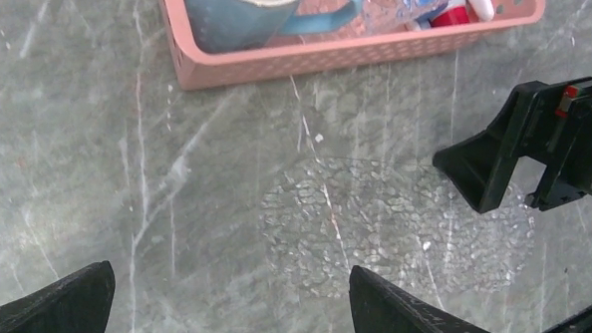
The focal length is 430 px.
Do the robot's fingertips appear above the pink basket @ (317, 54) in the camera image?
Nope
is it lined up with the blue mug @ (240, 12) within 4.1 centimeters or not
Yep
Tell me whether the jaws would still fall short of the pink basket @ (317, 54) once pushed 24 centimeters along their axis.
Nope
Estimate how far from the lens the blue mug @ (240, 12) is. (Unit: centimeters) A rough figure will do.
23 centimeters
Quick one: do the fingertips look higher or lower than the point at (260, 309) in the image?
Higher
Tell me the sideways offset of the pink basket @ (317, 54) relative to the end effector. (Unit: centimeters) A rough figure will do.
Right by 5 centimeters
